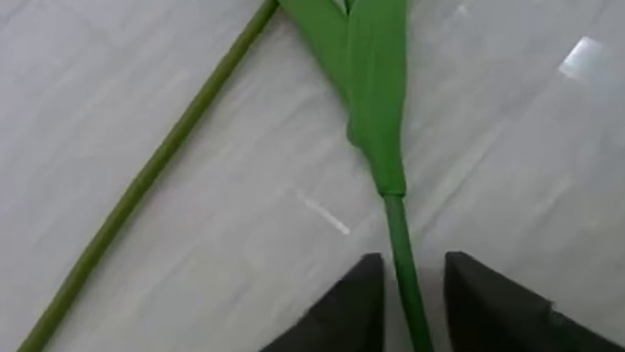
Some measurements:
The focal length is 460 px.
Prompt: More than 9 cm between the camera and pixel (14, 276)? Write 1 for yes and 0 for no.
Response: 1

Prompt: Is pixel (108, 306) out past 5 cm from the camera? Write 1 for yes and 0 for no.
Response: 1

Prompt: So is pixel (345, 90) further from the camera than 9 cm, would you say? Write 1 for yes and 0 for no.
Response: 1

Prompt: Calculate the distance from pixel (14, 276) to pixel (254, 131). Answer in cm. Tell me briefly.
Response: 7.9 cm or so.

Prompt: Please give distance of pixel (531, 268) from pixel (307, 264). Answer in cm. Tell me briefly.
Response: Just about 5.6 cm.

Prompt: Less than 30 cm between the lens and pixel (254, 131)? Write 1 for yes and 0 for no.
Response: 1

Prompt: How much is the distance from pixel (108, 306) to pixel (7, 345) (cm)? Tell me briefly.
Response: 3.0 cm

